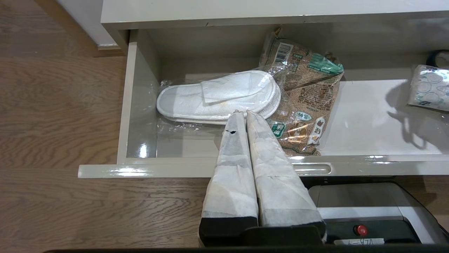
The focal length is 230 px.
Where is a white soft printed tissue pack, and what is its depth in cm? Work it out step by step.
Location: (427, 88)
Opposite edges: (427, 108), (433, 66)
Apparent size = sqrt((433 - 427)**2 + (108 - 66)**2) = 42 px
Real size ~ 9.5 cm
Distance from the camera = focal length * real size / apparent size = 230 * 9.5 / 42 = 52.0 cm
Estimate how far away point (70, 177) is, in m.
0.909
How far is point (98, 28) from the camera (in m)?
0.888
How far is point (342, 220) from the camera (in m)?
0.611
